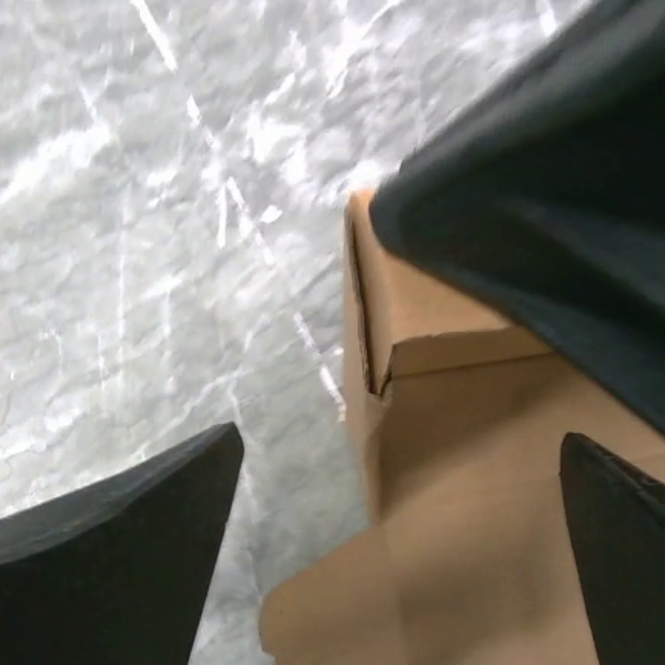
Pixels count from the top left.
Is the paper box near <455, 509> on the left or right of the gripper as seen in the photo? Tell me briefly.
Should be right.
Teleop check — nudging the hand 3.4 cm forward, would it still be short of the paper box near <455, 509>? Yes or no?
No
